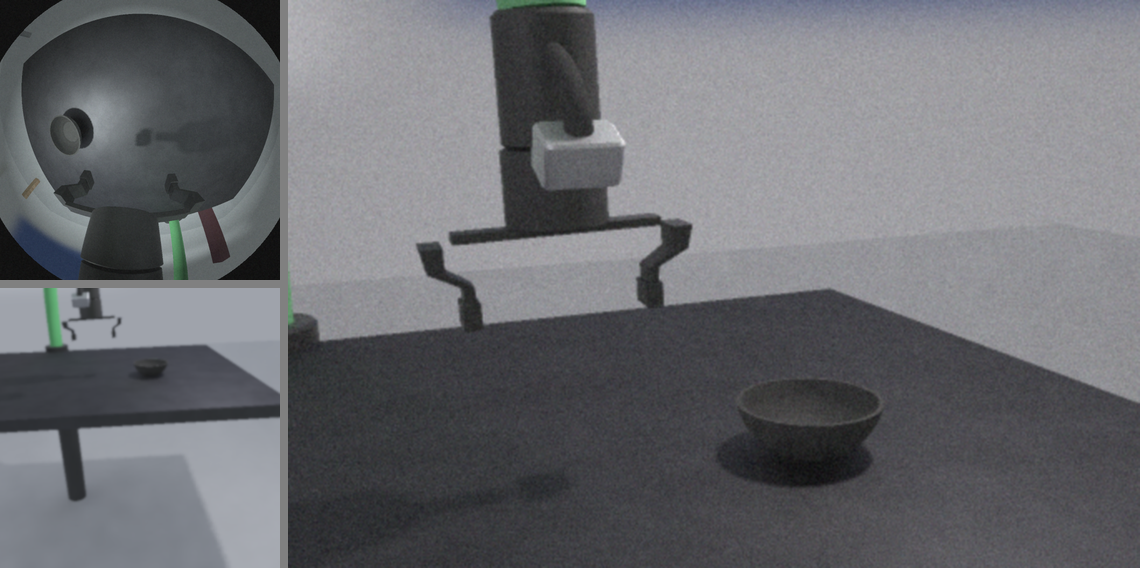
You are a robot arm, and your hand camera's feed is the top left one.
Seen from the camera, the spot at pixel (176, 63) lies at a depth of 13.9cm.
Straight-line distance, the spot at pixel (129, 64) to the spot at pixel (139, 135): 14.1cm.
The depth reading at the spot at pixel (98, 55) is 13.2cm.
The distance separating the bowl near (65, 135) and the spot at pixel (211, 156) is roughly 38.2cm.
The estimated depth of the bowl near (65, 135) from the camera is 19.7cm.
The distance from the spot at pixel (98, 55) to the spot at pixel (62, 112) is 14.9cm.
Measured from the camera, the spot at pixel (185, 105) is 17.2cm away.
